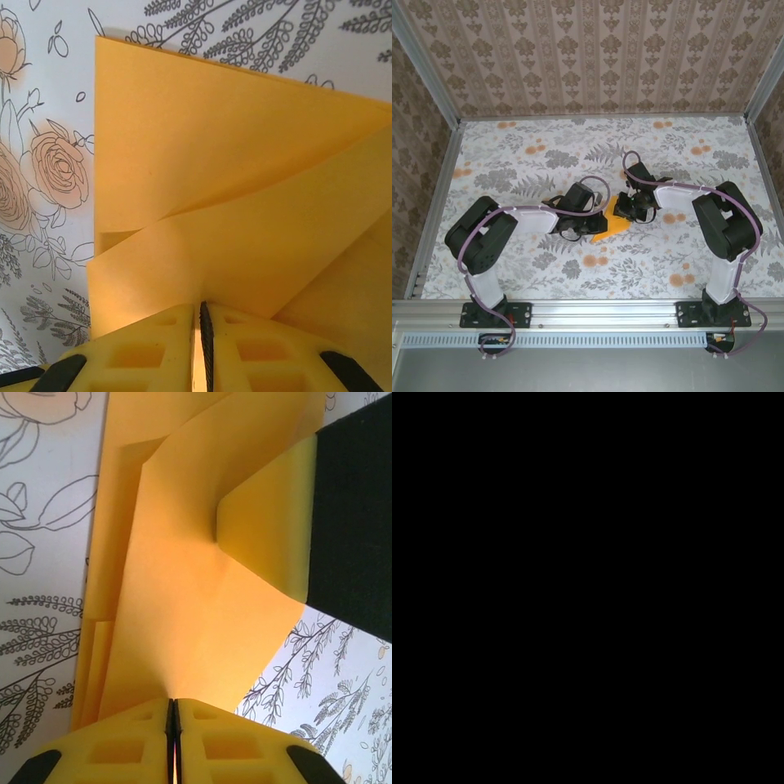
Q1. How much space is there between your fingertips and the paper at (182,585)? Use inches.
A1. roughly 1.5 inches

